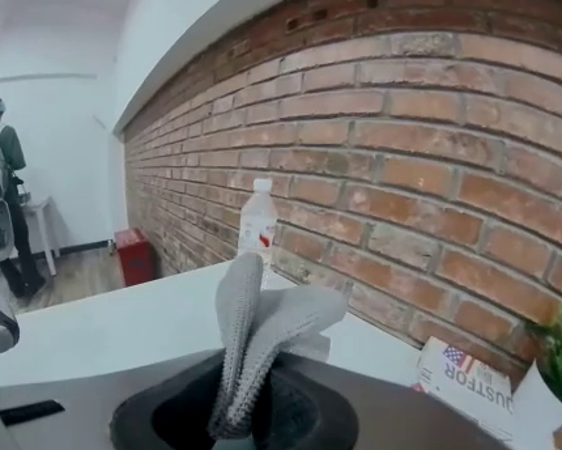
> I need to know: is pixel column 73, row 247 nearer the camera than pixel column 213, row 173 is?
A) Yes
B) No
B)
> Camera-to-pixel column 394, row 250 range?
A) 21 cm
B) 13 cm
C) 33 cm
C)
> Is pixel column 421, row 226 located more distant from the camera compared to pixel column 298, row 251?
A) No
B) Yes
A)
